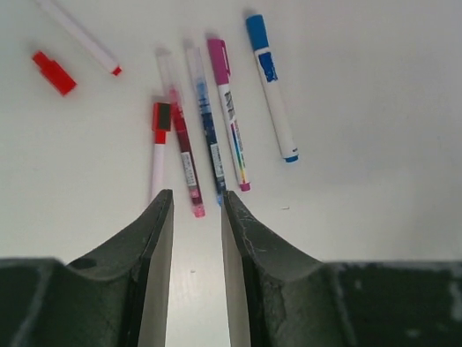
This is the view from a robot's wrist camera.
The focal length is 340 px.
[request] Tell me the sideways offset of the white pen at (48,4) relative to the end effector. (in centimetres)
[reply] left: 10.8 cm
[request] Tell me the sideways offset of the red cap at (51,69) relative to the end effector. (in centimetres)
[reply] left: 10.3 cm
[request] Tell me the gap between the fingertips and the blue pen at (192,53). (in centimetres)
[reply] roughly 17.7 cm
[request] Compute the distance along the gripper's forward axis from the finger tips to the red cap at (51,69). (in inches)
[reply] roughly 4.8 in
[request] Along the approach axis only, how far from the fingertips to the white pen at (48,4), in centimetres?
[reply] roughly 16.3 cm
